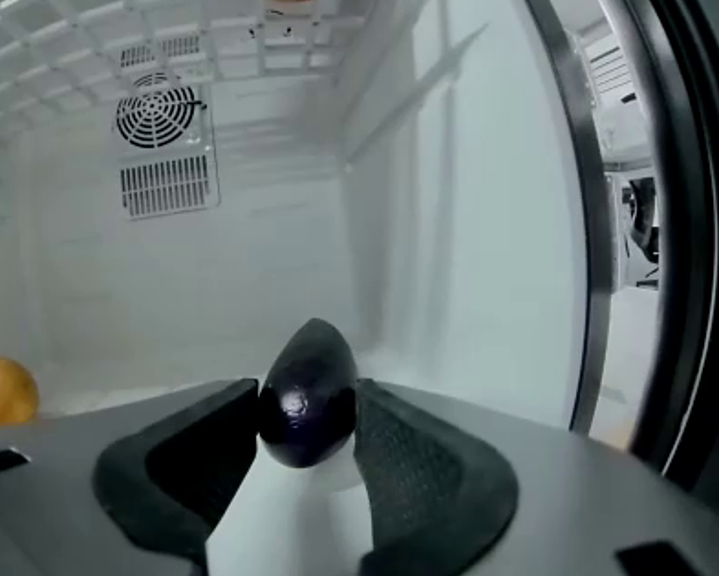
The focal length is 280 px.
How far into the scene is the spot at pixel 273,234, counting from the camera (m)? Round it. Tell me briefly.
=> 0.24 meters from the camera.
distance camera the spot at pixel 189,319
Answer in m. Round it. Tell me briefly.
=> Depth: 0.23 meters.
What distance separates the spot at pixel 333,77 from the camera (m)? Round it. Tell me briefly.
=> About 0.22 meters from the camera.
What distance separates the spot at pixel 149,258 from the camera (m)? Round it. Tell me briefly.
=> About 0.21 meters from the camera.
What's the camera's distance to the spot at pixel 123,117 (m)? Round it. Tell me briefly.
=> The spot at pixel 123,117 sits about 0.17 meters away.
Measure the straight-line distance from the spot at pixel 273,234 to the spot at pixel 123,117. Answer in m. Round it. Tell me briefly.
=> 0.19 meters or so.
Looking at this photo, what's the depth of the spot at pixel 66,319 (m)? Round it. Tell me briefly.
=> It's roughly 0.19 meters from the lens.
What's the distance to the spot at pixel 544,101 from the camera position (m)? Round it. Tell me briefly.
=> Around 0.06 meters.
